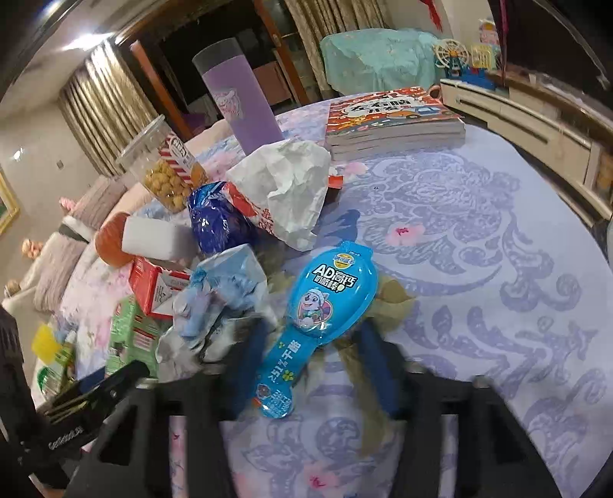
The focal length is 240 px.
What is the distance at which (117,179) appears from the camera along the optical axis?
178.7 centimetres

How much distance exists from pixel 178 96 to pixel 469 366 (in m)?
3.770

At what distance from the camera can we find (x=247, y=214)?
0.538 feet

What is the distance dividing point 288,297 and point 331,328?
0.139 ft

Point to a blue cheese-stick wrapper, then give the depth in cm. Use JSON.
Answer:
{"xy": [325, 299], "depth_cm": 11.7}

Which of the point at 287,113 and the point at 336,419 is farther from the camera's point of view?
the point at 287,113

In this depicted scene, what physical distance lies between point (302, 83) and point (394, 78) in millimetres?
1256

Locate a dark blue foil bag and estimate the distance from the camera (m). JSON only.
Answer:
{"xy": [218, 222], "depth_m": 0.161}

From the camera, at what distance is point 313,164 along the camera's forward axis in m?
0.144

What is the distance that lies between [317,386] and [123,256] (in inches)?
14.23

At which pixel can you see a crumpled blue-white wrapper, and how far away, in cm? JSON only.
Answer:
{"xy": [218, 303], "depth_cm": 11.6}

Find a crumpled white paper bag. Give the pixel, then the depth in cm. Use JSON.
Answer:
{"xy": [290, 187], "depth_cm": 12.7}

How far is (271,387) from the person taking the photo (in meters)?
0.104

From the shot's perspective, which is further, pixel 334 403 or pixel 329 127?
pixel 329 127

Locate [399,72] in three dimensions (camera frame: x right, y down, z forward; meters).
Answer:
(0.583, -1.268, 1.102)

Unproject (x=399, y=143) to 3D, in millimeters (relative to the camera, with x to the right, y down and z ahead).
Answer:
(92, -127, 215)

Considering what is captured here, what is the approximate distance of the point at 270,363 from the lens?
111mm

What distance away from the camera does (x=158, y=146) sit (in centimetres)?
25.5

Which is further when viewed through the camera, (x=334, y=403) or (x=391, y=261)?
(x=391, y=261)

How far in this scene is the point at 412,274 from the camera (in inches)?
4.91

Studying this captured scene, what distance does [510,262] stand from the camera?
101 mm
